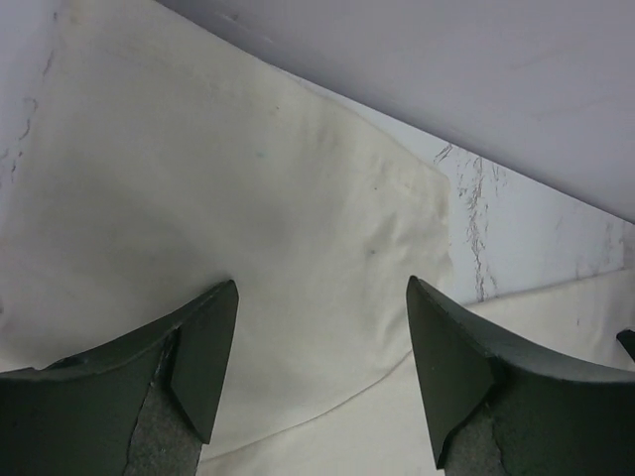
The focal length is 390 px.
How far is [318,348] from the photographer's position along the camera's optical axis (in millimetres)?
177

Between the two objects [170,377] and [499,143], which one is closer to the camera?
[170,377]

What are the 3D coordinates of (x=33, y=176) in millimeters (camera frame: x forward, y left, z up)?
(113, 85, 19)

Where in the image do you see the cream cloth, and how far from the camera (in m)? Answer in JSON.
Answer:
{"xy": [248, 198], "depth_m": 0.152}

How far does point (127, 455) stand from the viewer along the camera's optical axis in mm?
72

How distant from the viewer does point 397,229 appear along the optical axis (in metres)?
0.200

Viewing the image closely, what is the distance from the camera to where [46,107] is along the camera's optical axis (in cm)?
11.3

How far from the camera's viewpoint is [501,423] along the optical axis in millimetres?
69

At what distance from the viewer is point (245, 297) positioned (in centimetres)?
15.5

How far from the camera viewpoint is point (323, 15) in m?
0.128

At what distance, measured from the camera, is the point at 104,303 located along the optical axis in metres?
0.126

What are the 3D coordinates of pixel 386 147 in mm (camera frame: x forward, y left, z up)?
(192, -31, 45)

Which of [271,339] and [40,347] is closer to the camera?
[40,347]

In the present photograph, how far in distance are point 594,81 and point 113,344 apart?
18.4 cm

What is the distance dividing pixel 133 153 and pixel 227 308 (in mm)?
61

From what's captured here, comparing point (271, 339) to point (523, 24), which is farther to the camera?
point (271, 339)

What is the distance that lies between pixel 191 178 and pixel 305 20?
67mm

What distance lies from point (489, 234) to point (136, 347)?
222 millimetres
